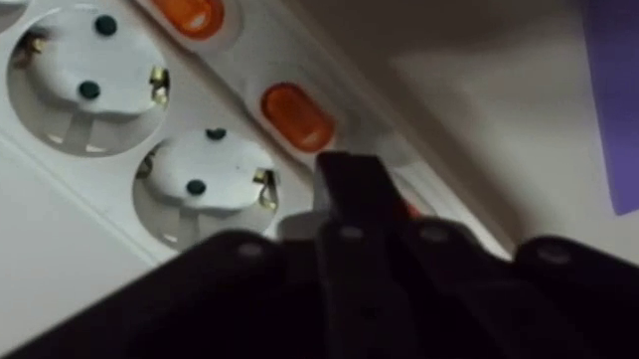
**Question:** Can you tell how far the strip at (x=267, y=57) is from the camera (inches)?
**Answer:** 7.0 inches.

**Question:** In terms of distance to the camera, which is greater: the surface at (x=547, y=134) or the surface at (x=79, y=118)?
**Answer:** The surface at (x=547, y=134).

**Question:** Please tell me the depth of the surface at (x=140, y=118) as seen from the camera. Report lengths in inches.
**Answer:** 7.3 inches.

